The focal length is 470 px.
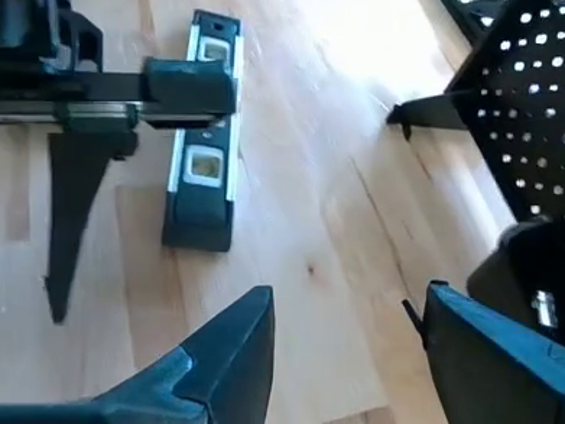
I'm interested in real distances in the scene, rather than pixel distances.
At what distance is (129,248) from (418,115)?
0.270m

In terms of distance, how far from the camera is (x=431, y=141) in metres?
0.411

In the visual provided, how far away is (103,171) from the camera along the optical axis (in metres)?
0.174

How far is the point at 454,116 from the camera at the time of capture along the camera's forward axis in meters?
0.418

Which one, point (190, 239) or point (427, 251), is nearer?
point (190, 239)

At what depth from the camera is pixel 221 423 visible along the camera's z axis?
6.4cm

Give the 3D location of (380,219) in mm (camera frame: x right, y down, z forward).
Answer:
(72, 5, 339)

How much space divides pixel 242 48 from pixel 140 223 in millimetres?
197

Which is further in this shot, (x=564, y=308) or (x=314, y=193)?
(x=314, y=193)

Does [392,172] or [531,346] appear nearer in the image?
[531,346]

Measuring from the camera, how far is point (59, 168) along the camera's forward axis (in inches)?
6.65

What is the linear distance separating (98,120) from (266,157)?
18.1cm

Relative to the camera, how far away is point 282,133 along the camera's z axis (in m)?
0.358

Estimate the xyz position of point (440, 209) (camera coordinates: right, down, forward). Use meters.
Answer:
(0.125, -0.002, 0.365)

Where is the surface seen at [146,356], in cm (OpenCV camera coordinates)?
(-6.8, 7.3, 23.6)

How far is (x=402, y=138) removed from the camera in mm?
401

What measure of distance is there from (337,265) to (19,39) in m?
0.222

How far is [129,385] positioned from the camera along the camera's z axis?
0.208ft

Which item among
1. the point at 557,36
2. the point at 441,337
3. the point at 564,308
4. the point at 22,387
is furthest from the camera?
the point at 557,36

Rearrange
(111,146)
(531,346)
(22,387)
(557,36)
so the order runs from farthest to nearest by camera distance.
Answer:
(557,36)
(22,387)
(111,146)
(531,346)

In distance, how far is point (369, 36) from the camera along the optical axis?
479 millimetres

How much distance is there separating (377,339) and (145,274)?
0.142m

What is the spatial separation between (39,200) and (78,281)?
5.5 cm
